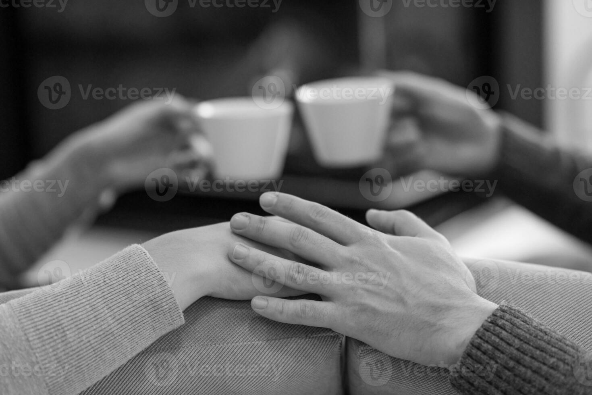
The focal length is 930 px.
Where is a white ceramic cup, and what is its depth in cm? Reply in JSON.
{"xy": [246, 137], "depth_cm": 78.9}
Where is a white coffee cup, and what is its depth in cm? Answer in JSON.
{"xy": [347, 119], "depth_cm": 79.6}
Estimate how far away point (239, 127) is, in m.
0.781
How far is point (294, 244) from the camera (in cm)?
60.1
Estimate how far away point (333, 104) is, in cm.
78.5
